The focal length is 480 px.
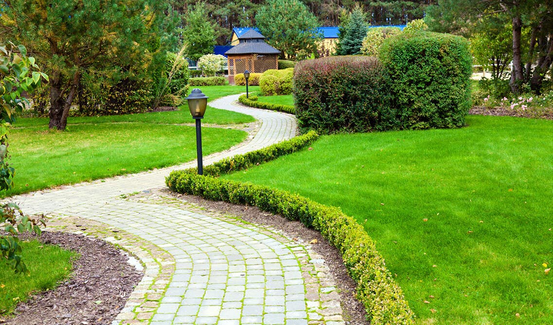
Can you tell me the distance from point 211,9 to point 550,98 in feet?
156

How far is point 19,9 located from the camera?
11.4m

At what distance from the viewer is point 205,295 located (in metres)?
3.89

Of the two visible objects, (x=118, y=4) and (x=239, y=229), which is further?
(x=118, y=4)

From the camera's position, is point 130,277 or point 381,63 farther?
point 381,63

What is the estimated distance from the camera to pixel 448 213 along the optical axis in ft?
19.1

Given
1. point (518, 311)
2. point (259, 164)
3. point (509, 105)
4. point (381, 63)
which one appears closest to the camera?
point (518, 311)

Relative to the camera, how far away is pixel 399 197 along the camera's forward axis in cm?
648

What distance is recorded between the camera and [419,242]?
5.01 meters

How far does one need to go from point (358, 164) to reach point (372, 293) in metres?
5.05

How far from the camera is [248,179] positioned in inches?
310

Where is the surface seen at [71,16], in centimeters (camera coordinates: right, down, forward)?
(-521, -370, 1208)

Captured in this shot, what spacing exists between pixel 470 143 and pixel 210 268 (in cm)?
681

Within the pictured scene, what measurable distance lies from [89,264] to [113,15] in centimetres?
931

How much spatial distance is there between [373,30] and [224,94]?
10304 millimetres

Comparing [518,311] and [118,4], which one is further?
[118,4]

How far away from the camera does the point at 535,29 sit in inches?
618

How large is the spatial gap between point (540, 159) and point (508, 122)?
14.1 ft

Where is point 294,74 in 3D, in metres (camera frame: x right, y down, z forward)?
(0.46, -2.27, 12.28)

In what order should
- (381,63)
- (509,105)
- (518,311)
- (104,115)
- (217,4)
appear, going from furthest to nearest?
(217,4)
(104,115)
(509,105)
(381,63)
(518,311)

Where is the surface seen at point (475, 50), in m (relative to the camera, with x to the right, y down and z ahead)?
(8.74, -4.93, 20.91)

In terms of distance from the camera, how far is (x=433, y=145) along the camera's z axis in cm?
937

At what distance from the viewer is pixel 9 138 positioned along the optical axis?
491 inches
